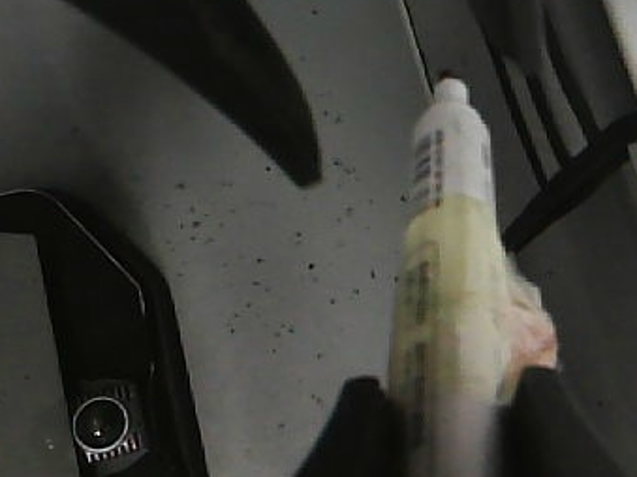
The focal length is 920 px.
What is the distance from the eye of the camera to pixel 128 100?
1134 mm

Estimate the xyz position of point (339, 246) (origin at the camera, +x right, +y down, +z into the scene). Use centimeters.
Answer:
(2.5, 1.0, 109.6)

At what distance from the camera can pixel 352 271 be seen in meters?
1.090

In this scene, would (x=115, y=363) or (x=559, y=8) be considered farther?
(x=115, y=363)

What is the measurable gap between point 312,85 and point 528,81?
70.7 centimetres

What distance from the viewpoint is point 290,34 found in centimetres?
115.3

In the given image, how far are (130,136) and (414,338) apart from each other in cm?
104.5

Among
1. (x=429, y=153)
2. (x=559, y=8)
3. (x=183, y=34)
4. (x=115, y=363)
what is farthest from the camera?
(x=115, y=363)

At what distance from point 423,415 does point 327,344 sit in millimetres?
976

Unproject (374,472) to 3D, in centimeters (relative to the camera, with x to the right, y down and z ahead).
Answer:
(0.6, 2.2, 9.0)

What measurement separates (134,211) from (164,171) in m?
0.057

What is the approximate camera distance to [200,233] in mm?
1096

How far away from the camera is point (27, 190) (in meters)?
0.965

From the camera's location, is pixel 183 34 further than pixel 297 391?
No

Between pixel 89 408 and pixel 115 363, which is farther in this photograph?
pixel 115 363

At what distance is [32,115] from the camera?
1.126m

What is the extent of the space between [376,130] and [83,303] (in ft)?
1.318

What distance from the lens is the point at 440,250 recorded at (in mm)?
127

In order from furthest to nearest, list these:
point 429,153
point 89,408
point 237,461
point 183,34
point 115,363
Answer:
1. point 237,461
2. point 115,363
3. point 89,408
4. point 429,153
5. point 183,34

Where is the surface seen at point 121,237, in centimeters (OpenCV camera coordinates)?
(-21.5, -0.2, 105.6)

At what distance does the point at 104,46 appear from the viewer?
3.770ft

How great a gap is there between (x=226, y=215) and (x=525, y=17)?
38.76 inches

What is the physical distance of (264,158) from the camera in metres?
1.119
